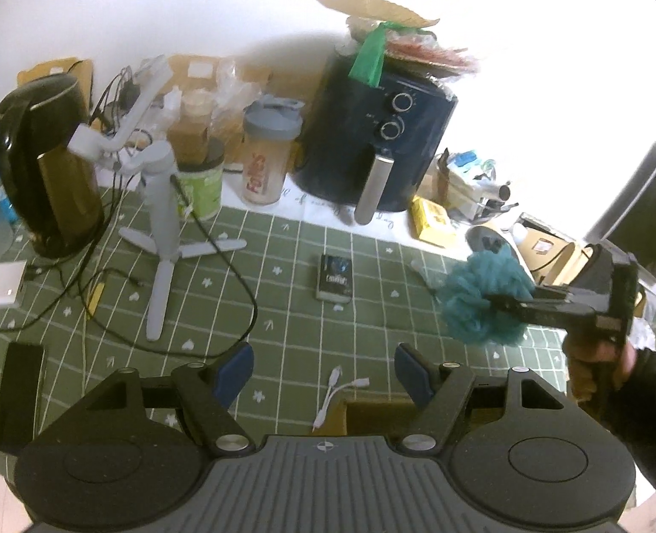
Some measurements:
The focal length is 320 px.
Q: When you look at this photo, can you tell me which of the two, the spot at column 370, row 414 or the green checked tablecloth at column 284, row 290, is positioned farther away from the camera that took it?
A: For the spot at column 370, row 414 versus the green checked tablecloth at column 284, row 290, the deeper object is the green checked tablecloth.
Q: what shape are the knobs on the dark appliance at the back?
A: Round
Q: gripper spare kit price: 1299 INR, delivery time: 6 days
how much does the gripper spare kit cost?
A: The gripper spare kit costs 1299 INR.
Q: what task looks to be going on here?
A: Someone is using a hand-held gripper to pick up or move a fluffy teal mesh puff over the table.
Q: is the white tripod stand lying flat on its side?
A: No, it's standing upright on its legs.
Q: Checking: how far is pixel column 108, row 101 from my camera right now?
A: The distance between the lens and pixel column 108, row 101 is 64.0 centimeters.
